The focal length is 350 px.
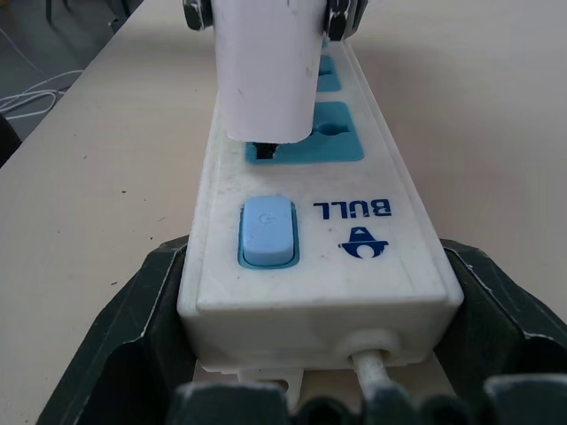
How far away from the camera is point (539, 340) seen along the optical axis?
0.057 meters

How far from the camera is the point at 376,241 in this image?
7.4cm

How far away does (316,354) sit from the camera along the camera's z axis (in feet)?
0.250

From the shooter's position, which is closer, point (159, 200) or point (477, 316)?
point (477, 316)

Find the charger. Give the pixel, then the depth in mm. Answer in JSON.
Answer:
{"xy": [266, 71], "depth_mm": 74}

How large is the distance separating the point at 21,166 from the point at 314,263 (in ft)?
0.491

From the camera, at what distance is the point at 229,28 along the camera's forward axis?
70 millimetres

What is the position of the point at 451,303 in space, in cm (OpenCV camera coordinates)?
(3.3, 1.7, 6.6)

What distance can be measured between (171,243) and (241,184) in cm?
2.2

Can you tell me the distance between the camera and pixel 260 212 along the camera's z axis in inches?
3.03

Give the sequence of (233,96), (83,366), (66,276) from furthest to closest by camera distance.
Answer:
(66,276) > (233,96) > (83,366)

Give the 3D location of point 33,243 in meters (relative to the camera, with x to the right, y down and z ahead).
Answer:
(-0.086, 0.011, 0.122)

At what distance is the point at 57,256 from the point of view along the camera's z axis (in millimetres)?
118

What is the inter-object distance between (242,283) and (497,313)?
4.7 centimetres

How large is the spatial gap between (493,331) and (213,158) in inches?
2.94

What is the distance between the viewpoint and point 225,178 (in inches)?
3.52

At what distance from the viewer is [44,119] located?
18.2 centimetres

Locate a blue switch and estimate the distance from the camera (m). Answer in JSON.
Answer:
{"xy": [267, 231], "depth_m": 0.073}

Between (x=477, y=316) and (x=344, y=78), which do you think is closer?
(x=477, y=316)
